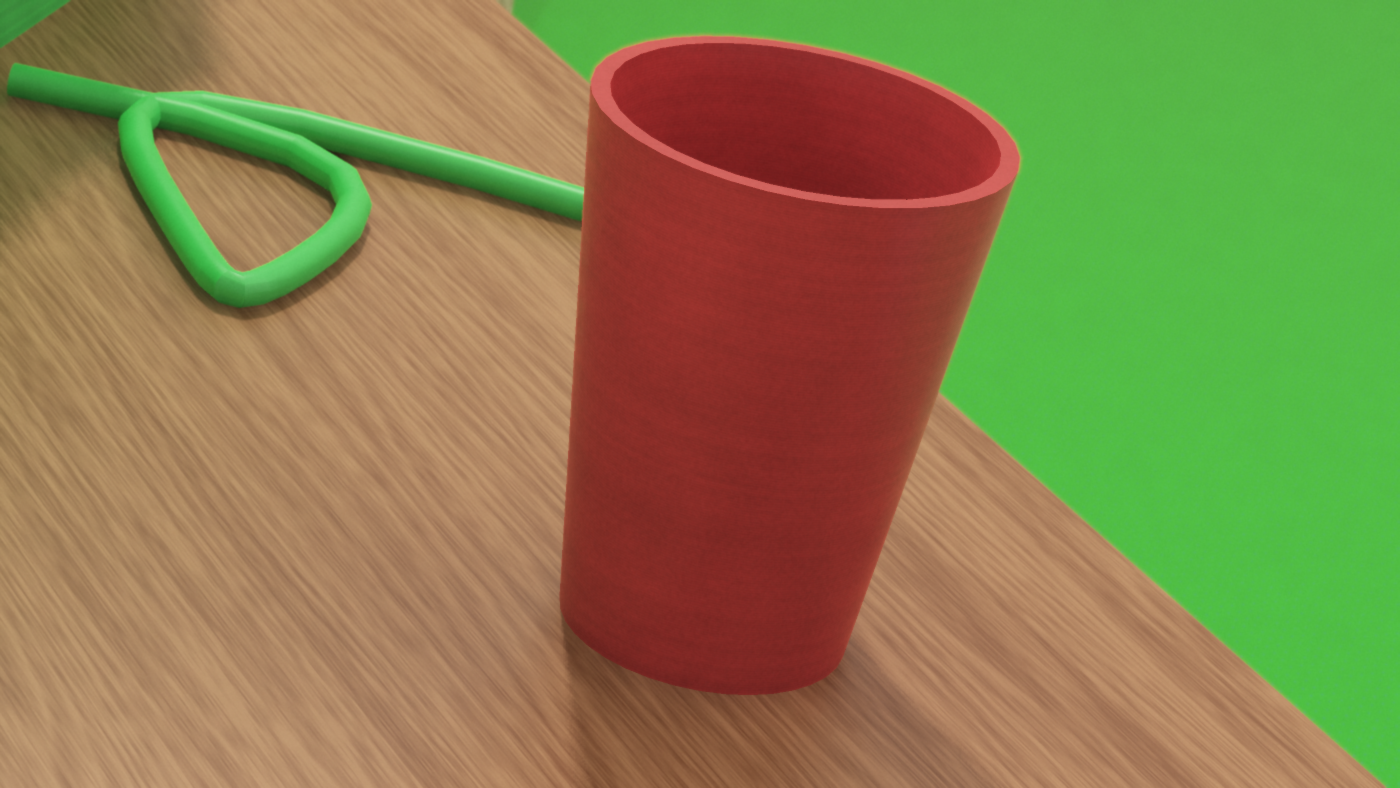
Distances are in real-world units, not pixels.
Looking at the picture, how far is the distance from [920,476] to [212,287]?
0.13 meters

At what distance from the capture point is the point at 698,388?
623mm

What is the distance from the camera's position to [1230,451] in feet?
8.89

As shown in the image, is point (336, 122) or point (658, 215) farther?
point (336, 122)

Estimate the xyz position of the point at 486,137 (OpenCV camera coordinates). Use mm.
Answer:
(-43, -52, 844)

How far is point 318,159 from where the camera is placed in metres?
0.80

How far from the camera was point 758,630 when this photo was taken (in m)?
0.64

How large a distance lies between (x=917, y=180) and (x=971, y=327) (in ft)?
7.10

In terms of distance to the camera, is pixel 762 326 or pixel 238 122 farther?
pixel 238 122

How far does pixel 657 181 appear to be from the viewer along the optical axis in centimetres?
61.3

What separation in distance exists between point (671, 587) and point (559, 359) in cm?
11.9

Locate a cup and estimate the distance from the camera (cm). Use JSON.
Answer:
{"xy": [759, 345], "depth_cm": 61.7}

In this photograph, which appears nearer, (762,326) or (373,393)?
(762,326)

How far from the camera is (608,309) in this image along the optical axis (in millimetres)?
630

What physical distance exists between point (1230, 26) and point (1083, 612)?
2.85 meters

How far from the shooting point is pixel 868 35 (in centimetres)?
331.9

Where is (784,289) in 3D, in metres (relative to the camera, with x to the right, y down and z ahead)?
(0.012, -0.015, 0.612)

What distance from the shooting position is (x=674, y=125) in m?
0.66
